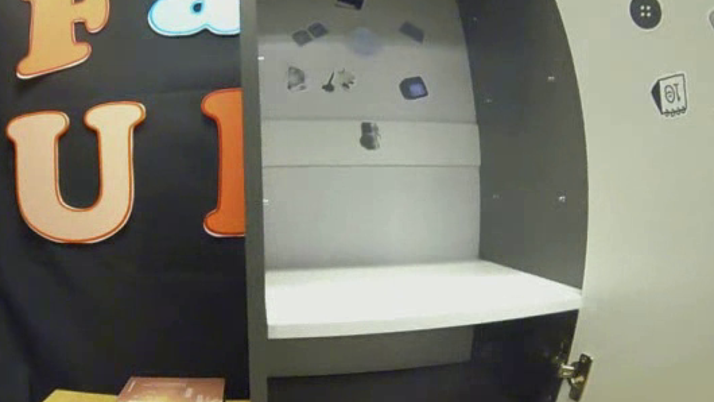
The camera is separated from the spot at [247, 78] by 34.1 centimetres.
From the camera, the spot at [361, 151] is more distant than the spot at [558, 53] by 20.0 centimetres.
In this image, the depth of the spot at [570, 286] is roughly 47.4 centimetres.
